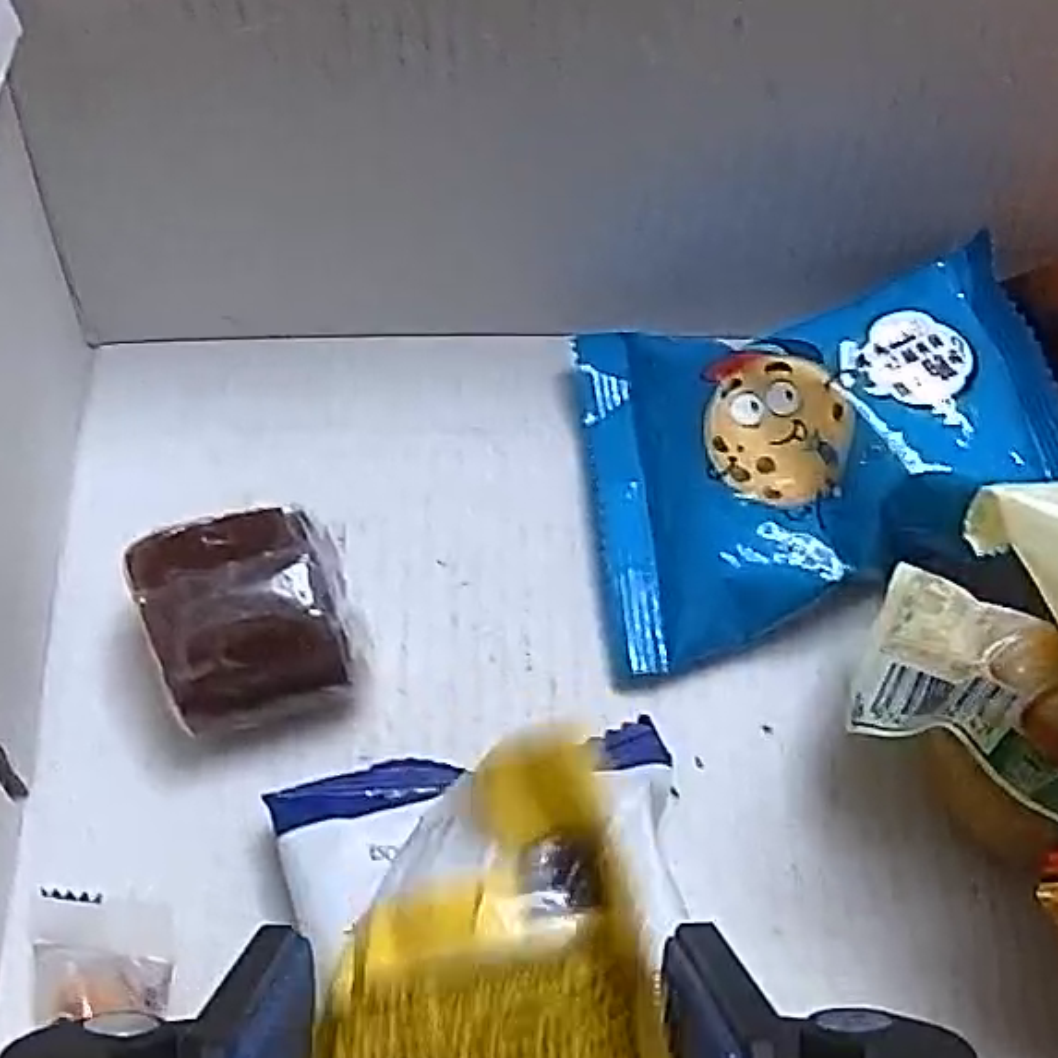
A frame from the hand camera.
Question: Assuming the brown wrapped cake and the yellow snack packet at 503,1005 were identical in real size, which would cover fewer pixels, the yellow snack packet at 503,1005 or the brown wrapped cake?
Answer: the brown wrapped cake

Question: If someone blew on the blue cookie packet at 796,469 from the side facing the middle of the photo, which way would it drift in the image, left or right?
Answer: right

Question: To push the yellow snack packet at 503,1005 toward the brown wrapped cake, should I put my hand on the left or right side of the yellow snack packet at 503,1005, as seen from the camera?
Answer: right

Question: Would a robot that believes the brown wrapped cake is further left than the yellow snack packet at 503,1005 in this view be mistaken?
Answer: no

